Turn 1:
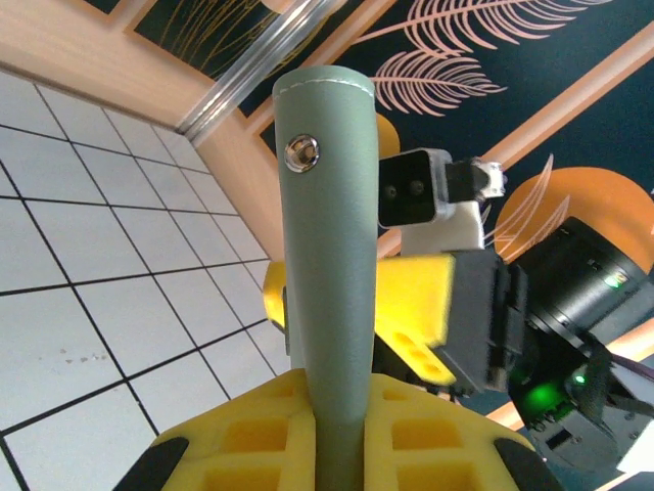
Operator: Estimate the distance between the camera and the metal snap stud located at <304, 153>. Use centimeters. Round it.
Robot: 7 cm.
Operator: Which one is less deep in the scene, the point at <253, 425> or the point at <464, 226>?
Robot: The point at <253, 425>.
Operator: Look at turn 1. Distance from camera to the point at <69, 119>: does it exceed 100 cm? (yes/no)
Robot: No.
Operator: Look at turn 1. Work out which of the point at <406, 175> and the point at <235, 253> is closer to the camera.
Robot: The point at <406, 175>.
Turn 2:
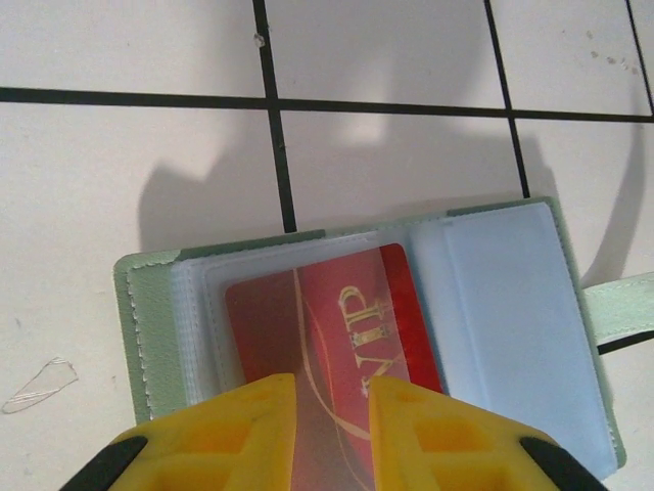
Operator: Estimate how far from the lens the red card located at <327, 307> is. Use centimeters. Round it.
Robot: 11 cm.
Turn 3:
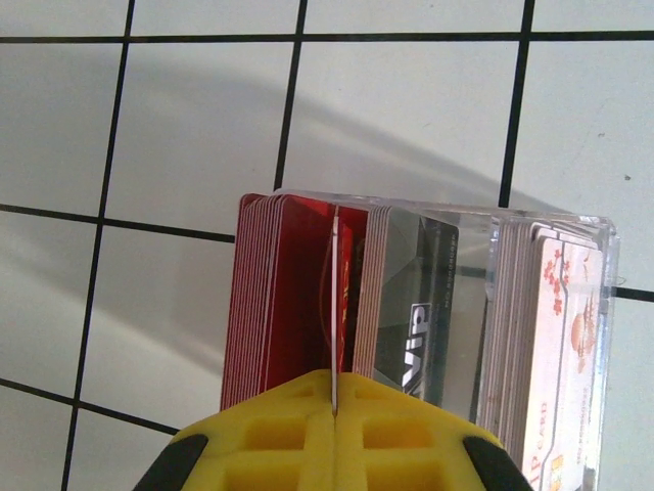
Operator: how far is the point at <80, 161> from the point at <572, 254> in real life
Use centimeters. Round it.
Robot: 24 cm.
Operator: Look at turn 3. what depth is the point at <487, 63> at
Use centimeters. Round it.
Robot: 17 cm.
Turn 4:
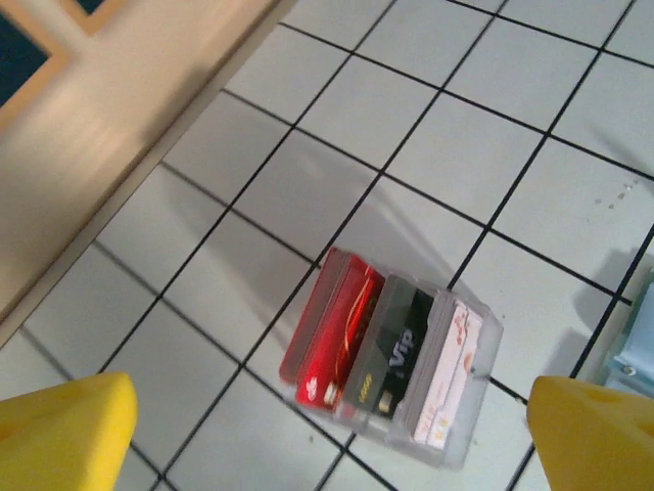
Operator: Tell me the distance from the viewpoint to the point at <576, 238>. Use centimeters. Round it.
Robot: 30 cm.
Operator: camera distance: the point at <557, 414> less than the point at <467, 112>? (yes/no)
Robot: Yes.
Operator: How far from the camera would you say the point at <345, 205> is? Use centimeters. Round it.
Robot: 35 cm.
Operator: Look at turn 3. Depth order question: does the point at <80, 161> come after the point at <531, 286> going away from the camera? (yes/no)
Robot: Yes.
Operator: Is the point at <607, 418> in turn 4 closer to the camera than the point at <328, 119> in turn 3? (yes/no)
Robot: Yes.
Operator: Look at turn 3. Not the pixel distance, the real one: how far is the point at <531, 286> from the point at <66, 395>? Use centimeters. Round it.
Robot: 24 cm.
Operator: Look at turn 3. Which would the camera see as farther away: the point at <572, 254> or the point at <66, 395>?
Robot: The point at <66, 395>.
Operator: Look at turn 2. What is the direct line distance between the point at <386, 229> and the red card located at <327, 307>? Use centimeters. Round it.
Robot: 3 cm.
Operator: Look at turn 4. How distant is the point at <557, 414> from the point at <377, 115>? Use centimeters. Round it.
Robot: 33 cm.
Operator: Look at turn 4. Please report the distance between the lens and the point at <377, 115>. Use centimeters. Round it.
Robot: 37 cm.
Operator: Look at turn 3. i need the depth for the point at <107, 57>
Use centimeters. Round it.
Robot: 22 cm.
